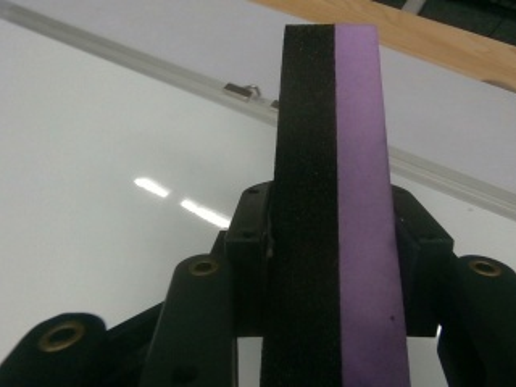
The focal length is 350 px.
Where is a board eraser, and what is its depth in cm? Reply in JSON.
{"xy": [334, 344], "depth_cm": 7.2}
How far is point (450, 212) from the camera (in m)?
0.191
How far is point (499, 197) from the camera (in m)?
0.197
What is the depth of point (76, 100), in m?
0.217
